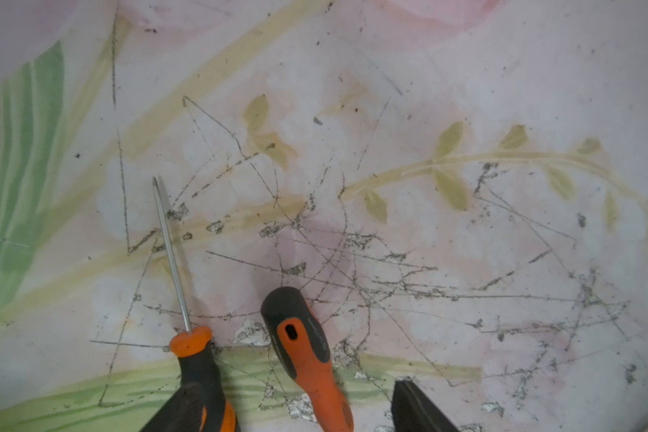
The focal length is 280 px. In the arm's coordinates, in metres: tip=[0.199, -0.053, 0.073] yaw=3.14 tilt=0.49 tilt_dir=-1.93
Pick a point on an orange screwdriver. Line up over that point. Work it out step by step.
Orange screwdriver: pixel (307, 364)
Going straight down, the gripper lands at: (282, 355)
Gap right in the image ≈ 0.012 m
Gap up in the image ≈ -0.004 m
Image right, in the arm's axes = (cos(yaw), sin(yaw)) = (cos(3.14), sin(3.14)) = (-1.000, 0.002)
Image up, in the arm's axes = (-sin(yaw), cos(yaw)) = (-0.002, -1.000)
Move = gap right × image right + gap up × image up = 0.012 × (-1.000, 0.002) + (-0.004) × (-0.002, -1.000) = (-0.012, 0.004) m
Target = tip + move = (0.199, -0.053) + (-0.012, 0.004) = (0.187, -0.049) m
Length of the move = √((-0.012)² + 0.004²) = 0.013 m
Lined up to begin with (within 0.02 m)? 0.013 < 0.02, so yes
